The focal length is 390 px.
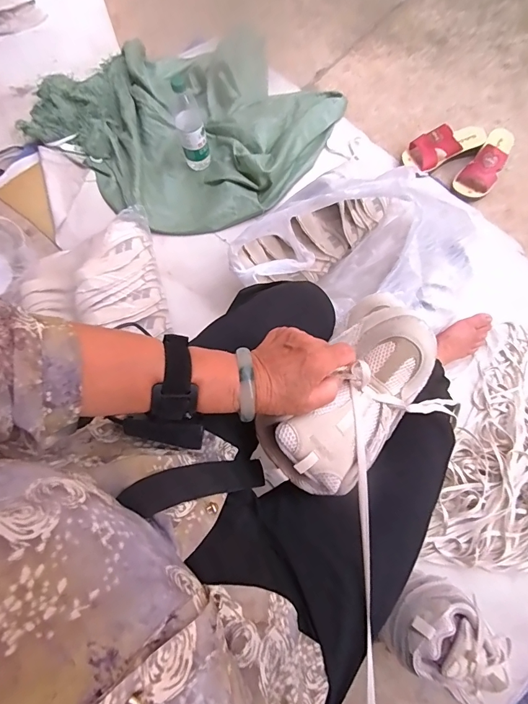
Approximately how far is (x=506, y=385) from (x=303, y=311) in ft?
1.952

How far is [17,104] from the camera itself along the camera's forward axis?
3.485ft

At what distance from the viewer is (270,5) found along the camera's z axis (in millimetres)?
1162

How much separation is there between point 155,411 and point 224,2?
4.578 ft

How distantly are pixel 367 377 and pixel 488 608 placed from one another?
0.632m

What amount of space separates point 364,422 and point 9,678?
30.6 centimetres

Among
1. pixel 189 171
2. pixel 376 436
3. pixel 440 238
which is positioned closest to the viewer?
pixel 376 436

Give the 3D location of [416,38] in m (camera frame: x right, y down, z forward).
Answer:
(0.451, -0.928, 1.142)

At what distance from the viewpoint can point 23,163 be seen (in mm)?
1004

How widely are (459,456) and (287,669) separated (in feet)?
2.034

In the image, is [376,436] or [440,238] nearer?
[376,436]

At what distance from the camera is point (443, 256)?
0.682 meters

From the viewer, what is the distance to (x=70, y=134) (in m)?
0.989

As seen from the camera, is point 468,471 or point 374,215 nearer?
point 468,471

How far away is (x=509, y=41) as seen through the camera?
45.09 inches

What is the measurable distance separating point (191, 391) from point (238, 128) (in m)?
0.836

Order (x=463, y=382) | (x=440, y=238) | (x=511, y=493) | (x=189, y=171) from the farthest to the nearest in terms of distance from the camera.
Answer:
(x=189, y=171)
(x=463, y=382)
(x=511, y=493)
(x=440, y=238)

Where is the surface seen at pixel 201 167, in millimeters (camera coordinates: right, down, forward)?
(-158, -470, 979)

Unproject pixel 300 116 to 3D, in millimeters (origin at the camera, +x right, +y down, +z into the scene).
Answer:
(94, -599, 982)

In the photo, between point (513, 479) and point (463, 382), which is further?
point (463, 382)

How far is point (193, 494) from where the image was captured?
0.313 m

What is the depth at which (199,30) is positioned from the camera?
1.148 m

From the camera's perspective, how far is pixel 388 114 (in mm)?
1066
